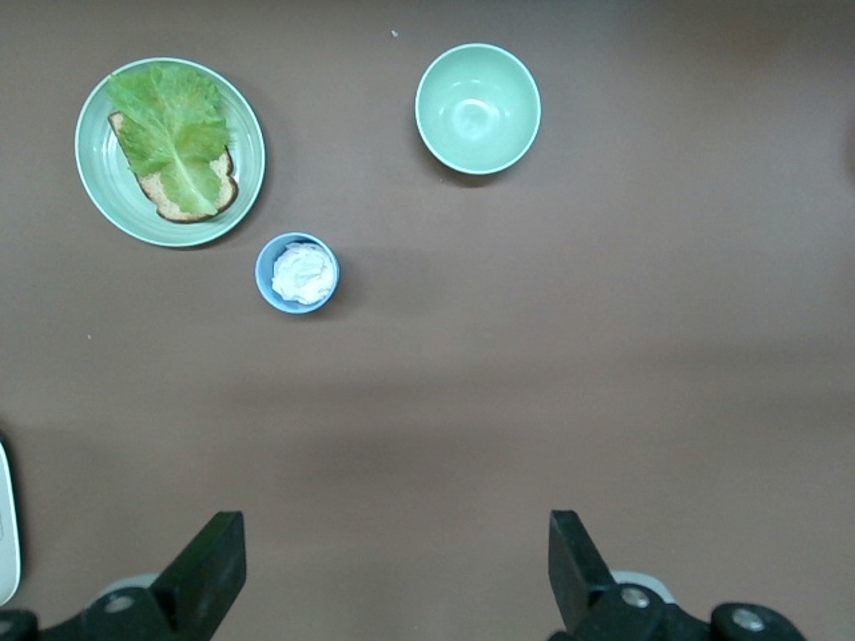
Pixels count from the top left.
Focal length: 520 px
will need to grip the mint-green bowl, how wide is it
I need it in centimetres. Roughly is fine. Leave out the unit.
13

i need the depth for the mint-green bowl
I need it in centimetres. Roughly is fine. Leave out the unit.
59

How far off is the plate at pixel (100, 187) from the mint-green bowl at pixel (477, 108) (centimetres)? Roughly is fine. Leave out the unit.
43

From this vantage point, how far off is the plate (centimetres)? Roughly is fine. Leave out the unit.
56

